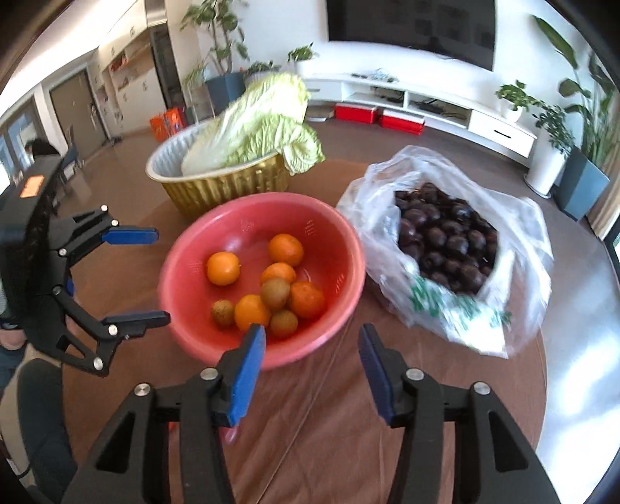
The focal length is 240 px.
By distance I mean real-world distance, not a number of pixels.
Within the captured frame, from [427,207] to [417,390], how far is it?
0.253m

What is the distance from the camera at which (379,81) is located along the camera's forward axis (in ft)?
4.357

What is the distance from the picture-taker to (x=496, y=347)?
18.2cm

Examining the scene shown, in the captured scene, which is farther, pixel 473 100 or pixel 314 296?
pixel 473 100

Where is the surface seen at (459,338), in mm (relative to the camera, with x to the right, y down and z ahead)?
(133, 62, 176)

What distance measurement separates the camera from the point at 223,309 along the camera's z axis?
21.3cm

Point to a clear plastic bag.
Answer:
(523, 248)

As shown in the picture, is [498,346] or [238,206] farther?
[238,206]

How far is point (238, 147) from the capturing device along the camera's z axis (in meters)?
0.246

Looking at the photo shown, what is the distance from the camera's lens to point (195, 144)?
0.297 metres

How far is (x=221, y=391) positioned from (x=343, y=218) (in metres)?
0.198

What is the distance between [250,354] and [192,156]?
30.5 cm

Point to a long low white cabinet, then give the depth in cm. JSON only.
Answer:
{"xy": [426, 105], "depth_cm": 137.7}

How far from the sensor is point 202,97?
1974 millimetres

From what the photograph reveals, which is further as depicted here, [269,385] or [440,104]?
[440,104]

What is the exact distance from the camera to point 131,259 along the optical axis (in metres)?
0.299

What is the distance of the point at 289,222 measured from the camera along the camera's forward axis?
271 mm

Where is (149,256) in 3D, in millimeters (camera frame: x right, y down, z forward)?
(-242, -19, 299)

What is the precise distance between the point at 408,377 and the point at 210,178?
0.899 ft
